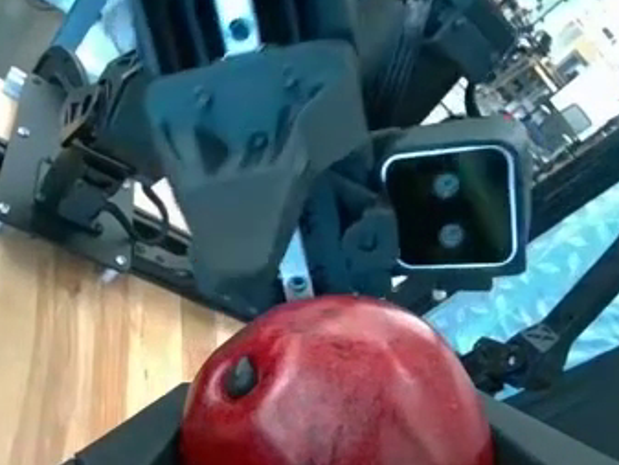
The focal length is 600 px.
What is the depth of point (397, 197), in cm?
20.8
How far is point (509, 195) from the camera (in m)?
0.19
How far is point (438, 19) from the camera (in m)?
0.24
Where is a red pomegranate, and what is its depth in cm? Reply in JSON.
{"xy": [337, 451], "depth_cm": 7.7}
